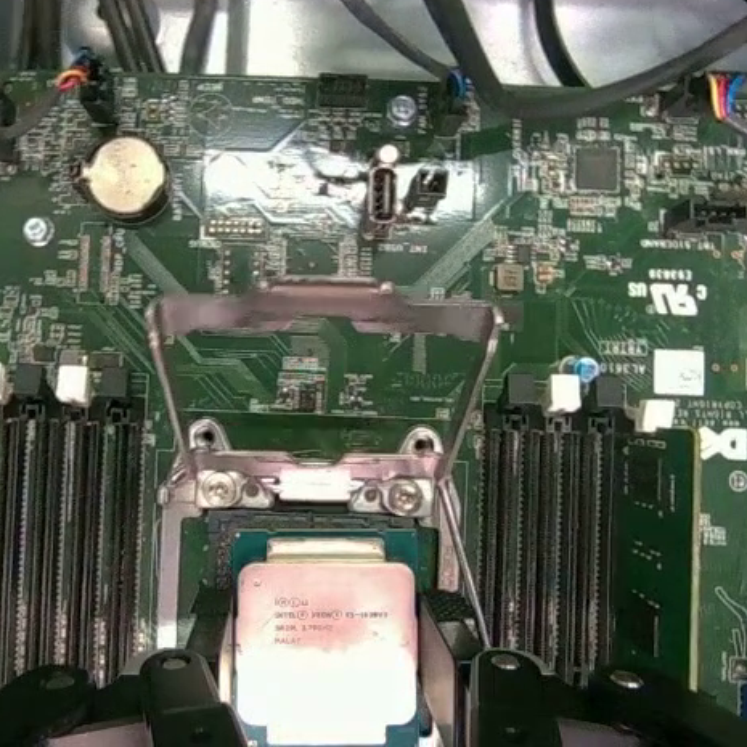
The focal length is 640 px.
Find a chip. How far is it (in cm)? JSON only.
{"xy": [598, 164], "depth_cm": 16.7}
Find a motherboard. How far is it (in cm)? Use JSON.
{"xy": [309, 277], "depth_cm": 16.7}
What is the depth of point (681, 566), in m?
0.13
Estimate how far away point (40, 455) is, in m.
0.16
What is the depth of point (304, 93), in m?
0.17
